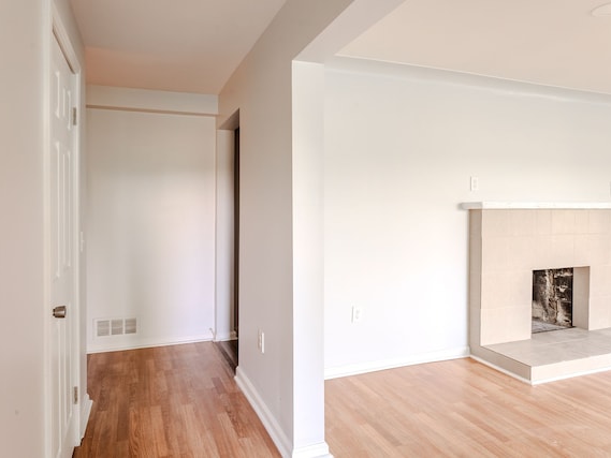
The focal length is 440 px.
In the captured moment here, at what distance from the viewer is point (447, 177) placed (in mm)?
3711

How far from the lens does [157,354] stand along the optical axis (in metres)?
3.83

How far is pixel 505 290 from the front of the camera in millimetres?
3788

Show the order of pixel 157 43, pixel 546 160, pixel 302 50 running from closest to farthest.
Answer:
pixel 302 50, pixel 157 43, pixel 546 160

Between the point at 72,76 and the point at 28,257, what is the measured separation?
1408 millimetres

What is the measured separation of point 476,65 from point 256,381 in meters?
2.73

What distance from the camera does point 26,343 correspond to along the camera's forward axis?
1.27 m

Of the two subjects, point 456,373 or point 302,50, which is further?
point 456,373

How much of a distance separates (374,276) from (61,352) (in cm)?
225

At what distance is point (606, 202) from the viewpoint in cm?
441

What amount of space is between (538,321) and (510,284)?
970 mm

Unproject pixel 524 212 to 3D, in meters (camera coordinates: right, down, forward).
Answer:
(1.89, -0.14, 3.80)

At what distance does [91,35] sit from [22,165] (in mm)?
1779

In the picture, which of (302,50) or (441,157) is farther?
(441,157)

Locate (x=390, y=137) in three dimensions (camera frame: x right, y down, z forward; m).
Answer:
(0.68, -0.73, 3.52)

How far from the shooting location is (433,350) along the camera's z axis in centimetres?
372

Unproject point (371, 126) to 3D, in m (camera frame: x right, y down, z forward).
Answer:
(0.52, -0.81, 3.46)

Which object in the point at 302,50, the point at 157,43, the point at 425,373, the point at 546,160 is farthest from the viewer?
the point at 546,160

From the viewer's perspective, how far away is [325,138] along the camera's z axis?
3.32 metres

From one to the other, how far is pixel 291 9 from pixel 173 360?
9.38ft

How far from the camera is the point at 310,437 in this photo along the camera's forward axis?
221cm

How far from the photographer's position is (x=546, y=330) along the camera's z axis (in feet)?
13.6

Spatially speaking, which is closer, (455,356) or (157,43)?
(157,43)
